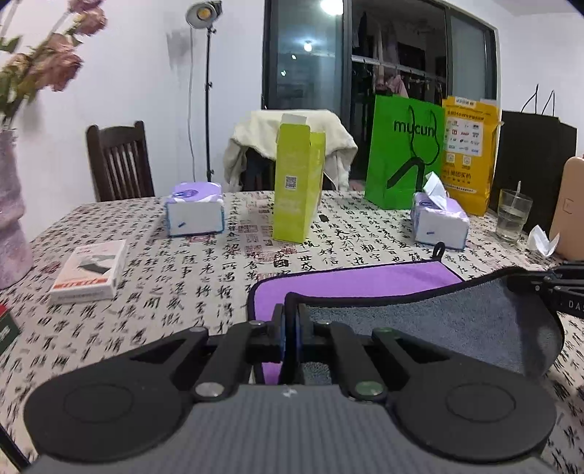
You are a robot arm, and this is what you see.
What's the camera depth reading for the spot at x=125, y=49 in cm? Round it. Spell it out.
Seventy-four centimetres.

farther from camera: the yellow bag at x=469, y=153 or the yellow-green carton at x=298, y=182?
The yellow bag.

Distance from camera: which is greater, the small box at x=91, y=272 or the green bag at x=405, y=153?
The green bag.

What's the camera depth reading for the spot at x=467, y=43 in cm? Round it. Spell it out.
One hundred seventy-one centimetres.

Depth of the spot at x=110, y=180 from the viewer in cm? Round it. Spell it out.
Seventy-six centimetres.

Check: the spot at x=139, y=263 nearer than 89 centimetres to camera? Write 1 for yes and 0 for no.
1

Which one is deeper in the image, the spot at x=414, y=44 or the spot at x=199, y=191?
The spot at x=414, y=44.

